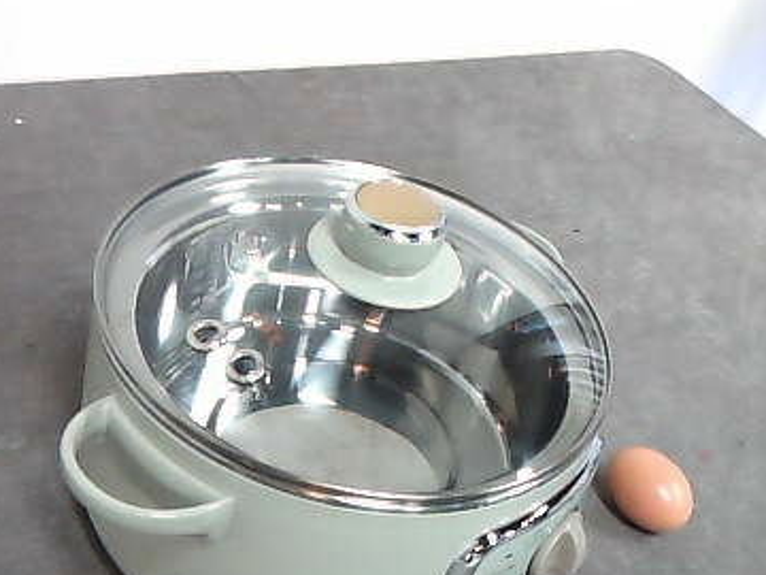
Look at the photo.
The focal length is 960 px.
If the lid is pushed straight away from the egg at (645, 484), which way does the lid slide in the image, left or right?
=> left
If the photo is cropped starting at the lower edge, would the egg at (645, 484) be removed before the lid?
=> yes
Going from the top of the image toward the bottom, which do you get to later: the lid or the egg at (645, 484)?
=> the egg
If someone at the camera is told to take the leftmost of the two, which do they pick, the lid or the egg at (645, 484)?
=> the lid
